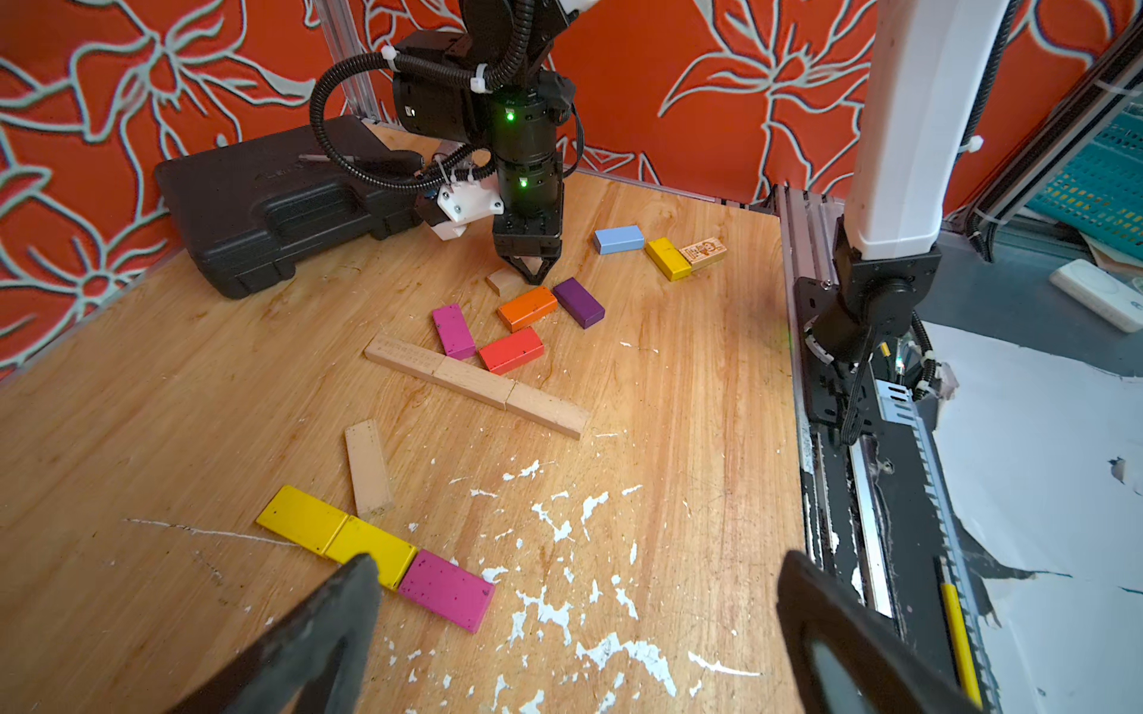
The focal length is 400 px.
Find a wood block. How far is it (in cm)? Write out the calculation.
Location: (553, 412)
Edge pixels: (510, 394), (586, 426)
Apparent size = √((586 − 510)² + (426 − 394)²) = 82 px
True size ≈ 7.6 cm
Distance = focal length × true size / apparent size = 400 × 7.6 / 82 = 37.1 cm
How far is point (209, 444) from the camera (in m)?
0.341
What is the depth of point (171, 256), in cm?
47.6
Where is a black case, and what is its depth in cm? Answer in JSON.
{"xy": [259, 206], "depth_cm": 42.2}
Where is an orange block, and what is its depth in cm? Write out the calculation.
Location: (533, 303)
Edge pixels: (504, 321), (553, 295)
Apparent size = √((553 − 504)² + (321 − 295)²) = 55 px
True size ≈ 6.3 cm
Distance = focal length × true size / apparent size = 400 × 6.3 / 55 = 45.8 cm
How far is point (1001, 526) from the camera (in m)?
0.354
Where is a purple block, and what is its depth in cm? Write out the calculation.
Location: (438, 586)
Edge pixels: (407, 570), (486, 610)
Apparent size = √((486 − 407)² + (610 − 570)²) = 89 px
True size ≈ 6.3 cm
Distance = focal length × true size / apparent size = 400 × 6.3 / 89 = 28.3 cm
